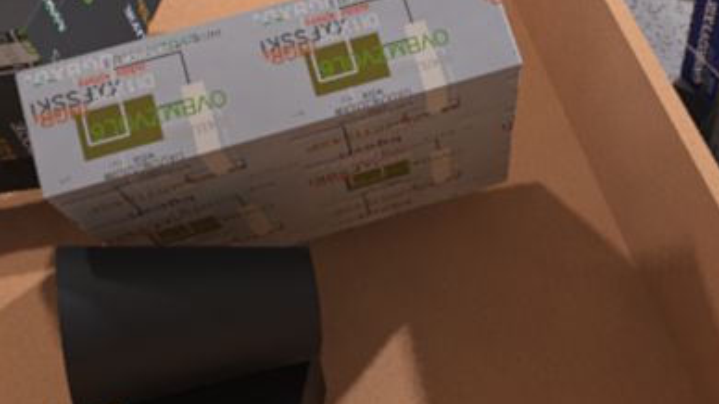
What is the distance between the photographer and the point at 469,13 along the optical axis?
44.0cm

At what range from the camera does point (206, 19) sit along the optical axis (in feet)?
2.395

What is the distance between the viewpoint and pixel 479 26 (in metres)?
0.438

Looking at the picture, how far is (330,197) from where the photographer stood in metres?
0.521

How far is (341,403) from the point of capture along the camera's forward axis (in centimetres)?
51.9

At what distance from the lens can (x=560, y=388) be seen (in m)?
0.513
